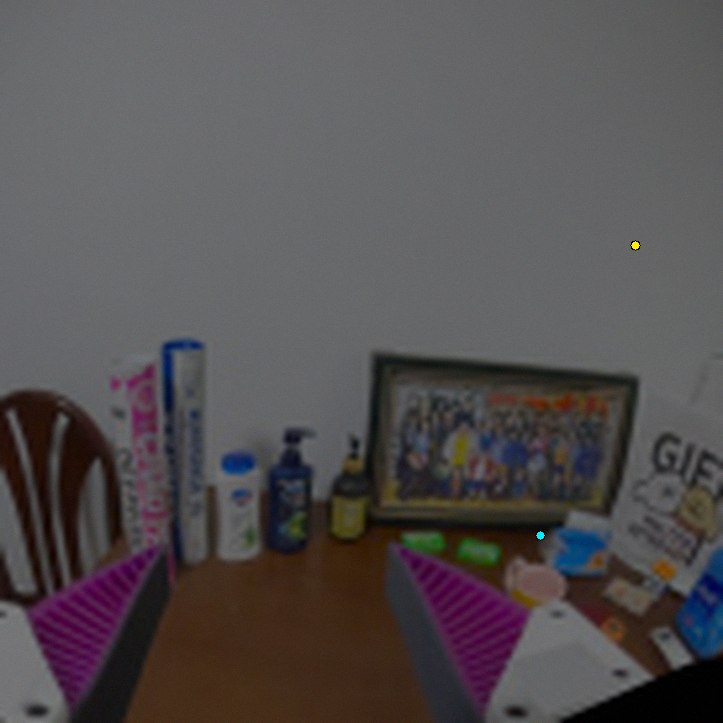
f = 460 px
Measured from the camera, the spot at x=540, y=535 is 913 millimetres away.
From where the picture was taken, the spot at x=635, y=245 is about 938 millimetres away.
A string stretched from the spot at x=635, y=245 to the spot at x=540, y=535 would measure 704 millimetres.
